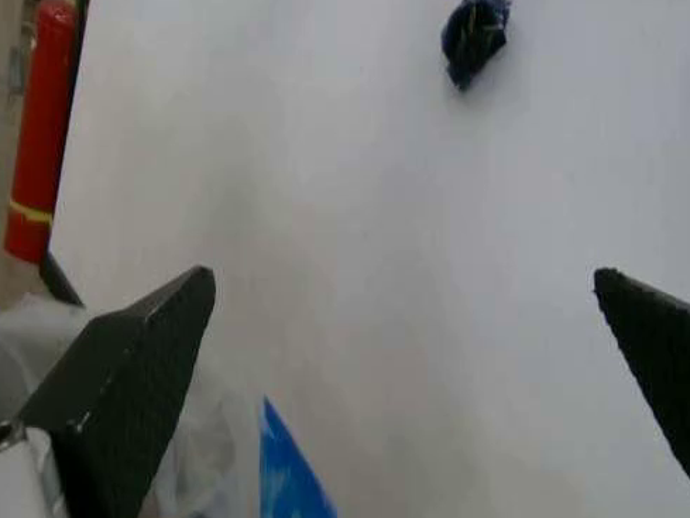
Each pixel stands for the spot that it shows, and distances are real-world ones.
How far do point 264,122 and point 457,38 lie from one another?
11.32 inches

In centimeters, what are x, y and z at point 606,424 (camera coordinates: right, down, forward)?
(22.5, 10.6, 38.4)

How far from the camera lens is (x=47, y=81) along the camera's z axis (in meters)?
0.966

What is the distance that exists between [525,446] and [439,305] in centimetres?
13.1

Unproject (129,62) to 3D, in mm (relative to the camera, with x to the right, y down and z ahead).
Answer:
(-384, -261, 826)

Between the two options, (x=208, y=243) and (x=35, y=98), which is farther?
(x=35, y=98)

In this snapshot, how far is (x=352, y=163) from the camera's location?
0.543 metres

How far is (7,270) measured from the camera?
3.235ft

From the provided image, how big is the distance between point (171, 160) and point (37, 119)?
1.477 ft

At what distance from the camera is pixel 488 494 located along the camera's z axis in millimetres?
440

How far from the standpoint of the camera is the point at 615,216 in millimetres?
383

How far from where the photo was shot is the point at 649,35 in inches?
14.63

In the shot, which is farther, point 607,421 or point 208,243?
point 208,243

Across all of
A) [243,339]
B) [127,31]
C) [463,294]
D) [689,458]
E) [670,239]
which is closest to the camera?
[689,458]

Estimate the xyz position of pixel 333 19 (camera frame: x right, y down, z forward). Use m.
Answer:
(-0.013, -0.218, 0.561)

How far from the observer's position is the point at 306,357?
0.577m

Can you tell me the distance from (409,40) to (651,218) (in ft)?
0.890

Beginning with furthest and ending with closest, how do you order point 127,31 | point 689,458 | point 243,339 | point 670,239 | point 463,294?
point 127,31 → point 243,339 → point 463,294 → point 670,239 → point 689,458

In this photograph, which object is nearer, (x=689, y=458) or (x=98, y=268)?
(x=689, y=458)

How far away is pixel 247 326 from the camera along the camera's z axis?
64.1 centimetres

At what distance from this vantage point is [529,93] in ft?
1.398

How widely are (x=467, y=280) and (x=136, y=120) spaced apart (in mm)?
635

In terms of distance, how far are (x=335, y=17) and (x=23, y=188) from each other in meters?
0.836
